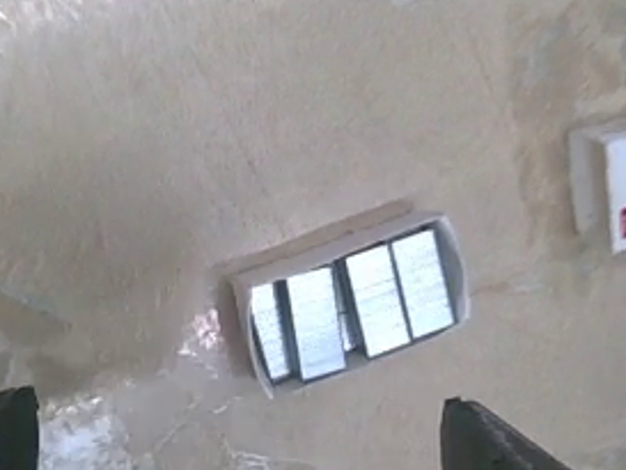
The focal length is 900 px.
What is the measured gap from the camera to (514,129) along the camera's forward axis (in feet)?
0.806

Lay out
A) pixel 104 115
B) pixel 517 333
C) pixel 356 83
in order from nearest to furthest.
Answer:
pixel 104 115
pixel 356 83
pixel 517 333

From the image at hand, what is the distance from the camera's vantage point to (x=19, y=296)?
0.204m

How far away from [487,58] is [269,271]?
0.268 ft

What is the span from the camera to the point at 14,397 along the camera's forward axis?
133mm

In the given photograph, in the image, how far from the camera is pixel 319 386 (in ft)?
0.768

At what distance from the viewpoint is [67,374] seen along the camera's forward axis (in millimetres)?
210

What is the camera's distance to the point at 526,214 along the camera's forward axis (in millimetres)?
250

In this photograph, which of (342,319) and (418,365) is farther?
(418,365)

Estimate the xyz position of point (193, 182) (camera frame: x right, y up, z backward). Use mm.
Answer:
(-29, 13, -215)

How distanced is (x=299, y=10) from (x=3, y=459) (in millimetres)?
135

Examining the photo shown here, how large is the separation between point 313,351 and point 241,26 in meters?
0.080

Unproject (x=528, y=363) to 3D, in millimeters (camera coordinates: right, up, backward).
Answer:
(62, -37, -257)

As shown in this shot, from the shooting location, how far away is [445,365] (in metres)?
0.247

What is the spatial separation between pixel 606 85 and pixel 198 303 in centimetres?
13.0

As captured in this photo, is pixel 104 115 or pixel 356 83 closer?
pixel 104 115

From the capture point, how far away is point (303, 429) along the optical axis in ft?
0.768

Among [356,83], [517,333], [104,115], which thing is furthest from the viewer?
[517,333]

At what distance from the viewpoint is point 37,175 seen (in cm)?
20.2

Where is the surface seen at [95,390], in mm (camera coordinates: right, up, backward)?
(-52, -38, -213)
